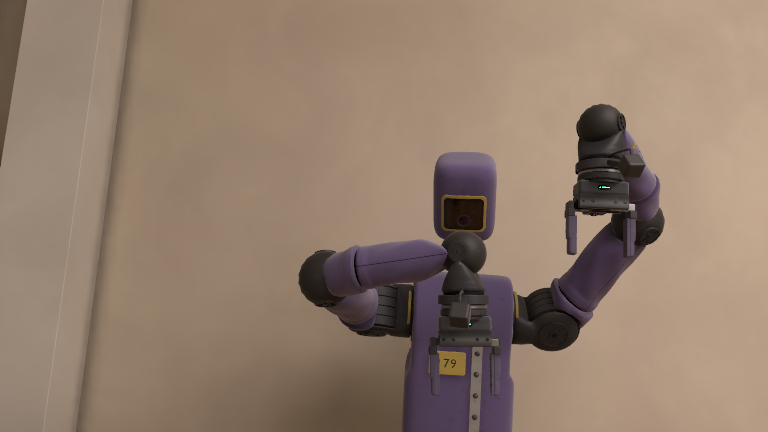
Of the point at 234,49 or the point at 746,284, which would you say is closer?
the point at 746,284

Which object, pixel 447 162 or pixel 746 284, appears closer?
pixel 447 162

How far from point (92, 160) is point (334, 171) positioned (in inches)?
21.62

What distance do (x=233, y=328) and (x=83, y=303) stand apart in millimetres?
340

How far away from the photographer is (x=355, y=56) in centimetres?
161.3

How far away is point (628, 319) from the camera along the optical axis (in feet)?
4.864

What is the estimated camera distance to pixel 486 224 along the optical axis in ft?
3.819

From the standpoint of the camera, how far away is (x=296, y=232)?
60.80 inches

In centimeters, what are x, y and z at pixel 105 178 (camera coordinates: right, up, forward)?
(-66.1, 8.9, 156.5)

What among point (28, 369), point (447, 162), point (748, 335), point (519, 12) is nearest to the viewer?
point (447, 162)

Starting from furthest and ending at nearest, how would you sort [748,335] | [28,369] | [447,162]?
[748,335]
[28,369]
[447,162]

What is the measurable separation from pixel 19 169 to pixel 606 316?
52.89 inches

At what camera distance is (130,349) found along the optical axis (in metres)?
1.513

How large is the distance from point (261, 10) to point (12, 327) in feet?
3.025

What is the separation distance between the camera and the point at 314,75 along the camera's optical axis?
160.8cm

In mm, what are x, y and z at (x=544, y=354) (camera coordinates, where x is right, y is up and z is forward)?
(359, -310, 1476)

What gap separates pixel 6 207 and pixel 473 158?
3.349 ft

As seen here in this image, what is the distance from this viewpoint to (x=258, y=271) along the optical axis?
153.2 centimetres

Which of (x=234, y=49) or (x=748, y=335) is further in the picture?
(x=234, y=49)

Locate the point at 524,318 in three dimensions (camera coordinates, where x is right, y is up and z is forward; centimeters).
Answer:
(24.8, -18.1, 116.4)

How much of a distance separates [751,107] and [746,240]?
0.318 m

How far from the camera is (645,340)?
1.473 m

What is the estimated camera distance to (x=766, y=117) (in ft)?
5.081
